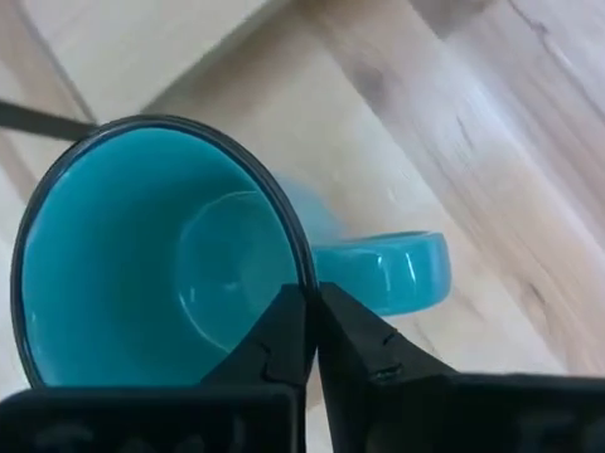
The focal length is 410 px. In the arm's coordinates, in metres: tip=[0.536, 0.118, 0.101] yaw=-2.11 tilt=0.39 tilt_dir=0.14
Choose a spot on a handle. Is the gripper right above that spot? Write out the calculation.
Handle: at (393, 272)
Going straight down, the gripper lands at: (334, 253)
Error right in the picture ≈ 0.025 m
Error up in the picture ≈ 0.005 m (measured parallel to the ground, though from here the point appears below the landing spot)
Picture right, in the arm's axes = (cos(yaw), sin(yaw)) = (cos(-2.11), sin(-2.11)) = (-0.513, -0.858)
Picture up, in the arm's axes = (-sin(yaw), cos(yaw)) = (0.858, -0.513)
Move = error right × picture right + error up × picture up = 0.025 × (-0.513, -0.858) + 0.005 × (0.858, -0.513) = (-0.009, -0.024) m
Goal = tip + move = (0.536, 0.118) + (-0.009, -0.024) = (0.527, 0.094) m
Distance to move = √((-0.009)² + (-0.024)²) = 0.026 m
Lined up (within 0.02 m)? 0.026 ≥ 0.02, so no
